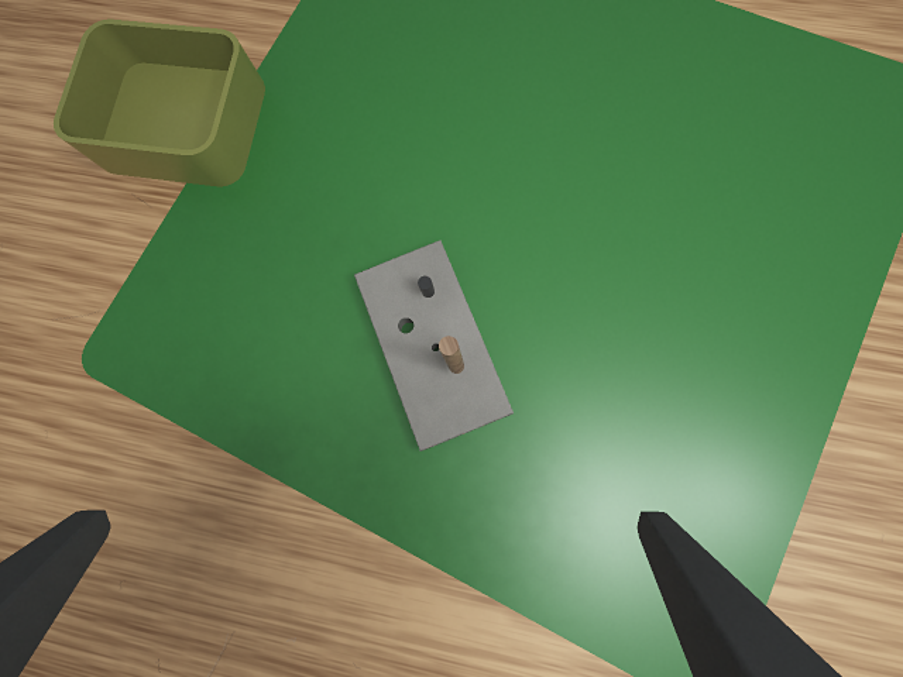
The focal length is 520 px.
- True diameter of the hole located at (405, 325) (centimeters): 0.8 cm
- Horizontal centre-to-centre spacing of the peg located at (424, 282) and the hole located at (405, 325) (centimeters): 2.1 cm
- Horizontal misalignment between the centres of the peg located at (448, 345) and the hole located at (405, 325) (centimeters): 3.4 cm
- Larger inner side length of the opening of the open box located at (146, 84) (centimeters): 8.8 cm
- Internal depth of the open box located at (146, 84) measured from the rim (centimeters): 3.0 cm
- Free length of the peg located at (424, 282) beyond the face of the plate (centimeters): 1.5 cm
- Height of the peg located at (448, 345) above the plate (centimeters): 5.4 cm
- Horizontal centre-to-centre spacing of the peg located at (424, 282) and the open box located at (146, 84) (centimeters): 19.1 cm
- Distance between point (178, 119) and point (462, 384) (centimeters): 23.6 cm
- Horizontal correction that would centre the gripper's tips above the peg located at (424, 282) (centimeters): 9.3 cm
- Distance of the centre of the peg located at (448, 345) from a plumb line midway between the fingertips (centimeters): 5.3 cm
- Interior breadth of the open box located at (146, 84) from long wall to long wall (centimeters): 7.1 cm
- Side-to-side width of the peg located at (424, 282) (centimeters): 0.7 cm
